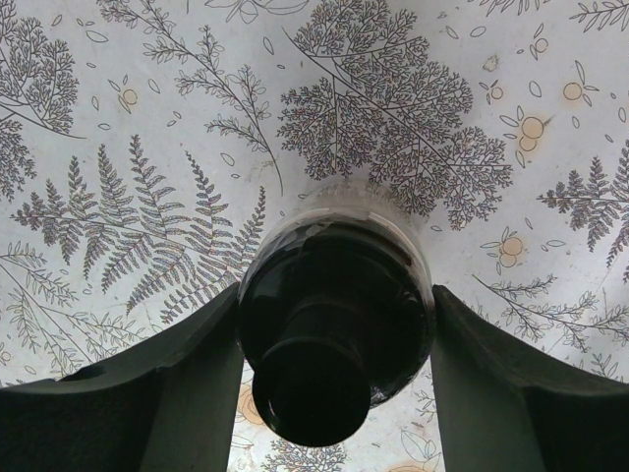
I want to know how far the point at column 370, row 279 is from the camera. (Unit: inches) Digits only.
4.2

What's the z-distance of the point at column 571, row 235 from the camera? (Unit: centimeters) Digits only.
20.6

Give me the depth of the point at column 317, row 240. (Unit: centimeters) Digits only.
11.2

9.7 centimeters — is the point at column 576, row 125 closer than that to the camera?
no

